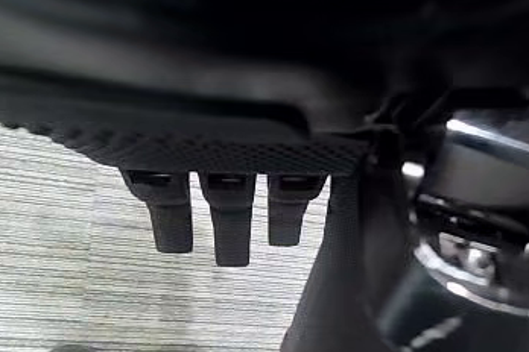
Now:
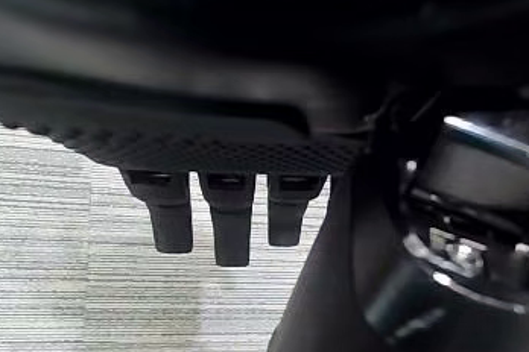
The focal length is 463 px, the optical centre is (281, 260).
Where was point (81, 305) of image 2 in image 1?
[81, 285]
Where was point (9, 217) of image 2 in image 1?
[14, 192]
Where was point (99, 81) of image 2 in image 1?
on the gripper
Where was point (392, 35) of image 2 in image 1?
on the gripper
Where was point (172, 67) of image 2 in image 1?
on the gripper
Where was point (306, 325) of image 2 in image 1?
on the gripper
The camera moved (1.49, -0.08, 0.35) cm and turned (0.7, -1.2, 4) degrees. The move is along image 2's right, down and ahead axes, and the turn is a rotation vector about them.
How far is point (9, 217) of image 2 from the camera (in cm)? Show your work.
Match in image 1: (14, 192)
Lens distortion: small
Without the rotation = (14, 192) rotated by (-0.7, 1.2, -4) degrees = (23, 217)
Disparity in x = 23 - 9 = 14 px
Pixels from centre = 23 - 281 = -258 px
Depth = (focal length * move right - pixels from centre * move ahead) / disparity = (463 * 1.49 - (-258) * 0.35) / 14 = (689.87 - (-90.3)) / 14 = 780.17 / 14 = 55.7 cm
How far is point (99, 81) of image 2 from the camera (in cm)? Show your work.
Match in image 1: it moves with the camera, so can't triangulate
Estimated depth: about 5.5 cm
